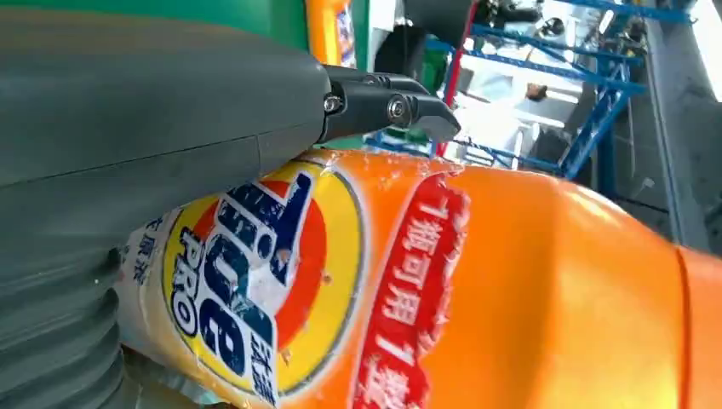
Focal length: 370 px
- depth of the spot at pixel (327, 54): 555 mm
